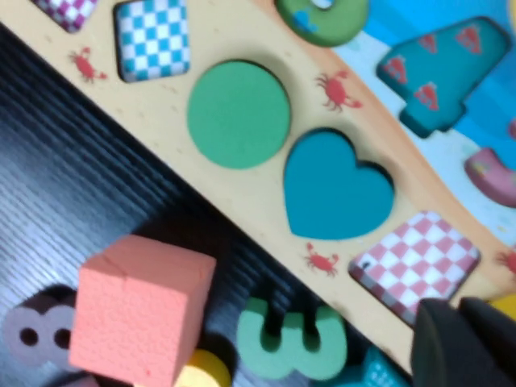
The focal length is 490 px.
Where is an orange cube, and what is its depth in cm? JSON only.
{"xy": [138, 310], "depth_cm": 14.4}
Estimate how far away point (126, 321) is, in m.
0.145
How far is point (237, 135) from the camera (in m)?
0.140
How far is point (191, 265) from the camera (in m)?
0.156
